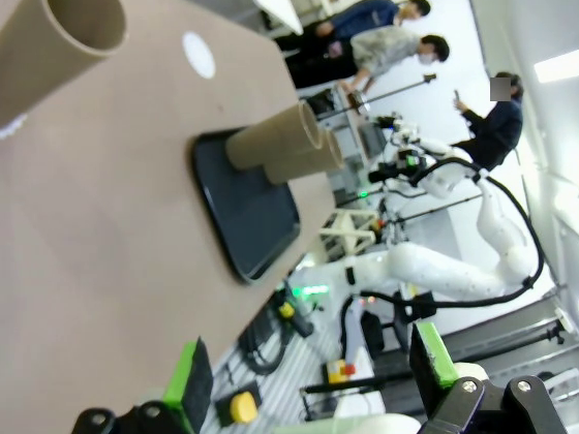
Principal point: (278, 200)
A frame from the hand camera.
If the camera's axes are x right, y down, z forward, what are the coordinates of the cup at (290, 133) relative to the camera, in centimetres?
[1.8, -11.2, 62.1]

